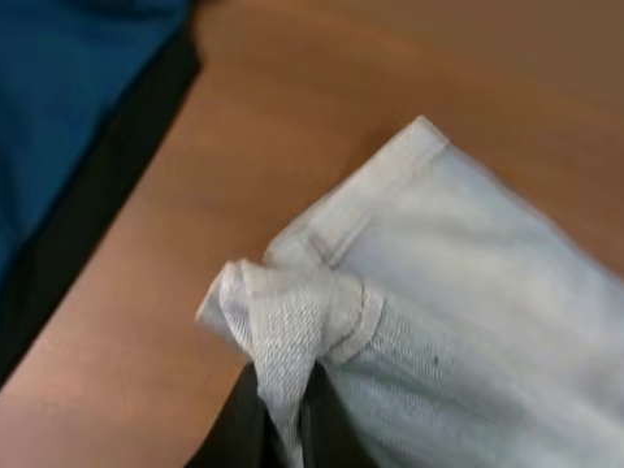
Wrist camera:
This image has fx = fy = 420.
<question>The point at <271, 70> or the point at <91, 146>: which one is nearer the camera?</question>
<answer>point at <91, 146></answer>
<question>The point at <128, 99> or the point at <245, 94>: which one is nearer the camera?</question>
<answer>point at <128, 99></answer>
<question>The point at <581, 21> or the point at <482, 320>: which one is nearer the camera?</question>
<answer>point at <482, 320></answer>
